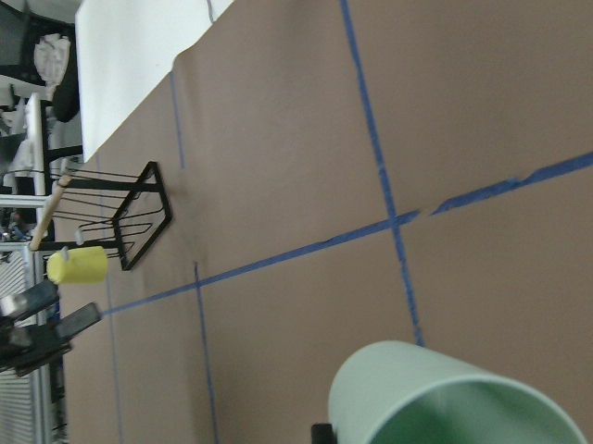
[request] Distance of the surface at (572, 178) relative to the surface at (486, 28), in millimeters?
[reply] The distance is about 152 mm.
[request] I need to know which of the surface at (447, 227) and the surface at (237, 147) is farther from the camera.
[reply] It's the surface at (237, 147).
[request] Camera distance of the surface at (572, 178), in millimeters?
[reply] Looks like 329 mm.
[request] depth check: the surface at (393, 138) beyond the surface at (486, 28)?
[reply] Yes.
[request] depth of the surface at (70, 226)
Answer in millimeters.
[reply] Around 1229 mm.
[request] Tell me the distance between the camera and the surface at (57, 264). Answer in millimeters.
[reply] Estimated at 775 mm.
